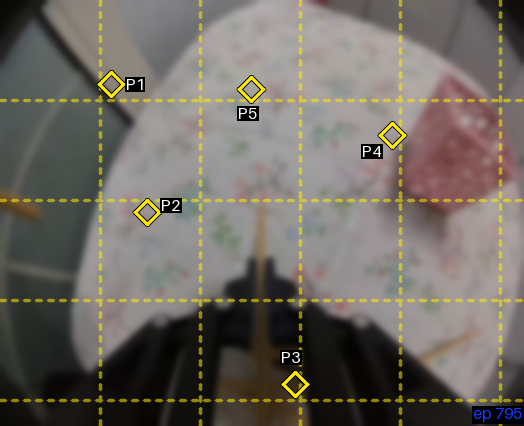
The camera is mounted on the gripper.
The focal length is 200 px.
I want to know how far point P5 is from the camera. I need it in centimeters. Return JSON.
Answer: {"estimate_cm": 22.7}
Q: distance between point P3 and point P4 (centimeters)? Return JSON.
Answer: {"estimate_cm": 26.7}
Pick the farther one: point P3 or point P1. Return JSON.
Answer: {"estimate": "point P1"}
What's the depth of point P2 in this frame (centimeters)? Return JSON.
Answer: {"estimate_cm": 19.9}
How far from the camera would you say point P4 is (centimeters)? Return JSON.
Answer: {"estimate_cm": 18.3}
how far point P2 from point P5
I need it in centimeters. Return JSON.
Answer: {"estimate_cm": 19.8}
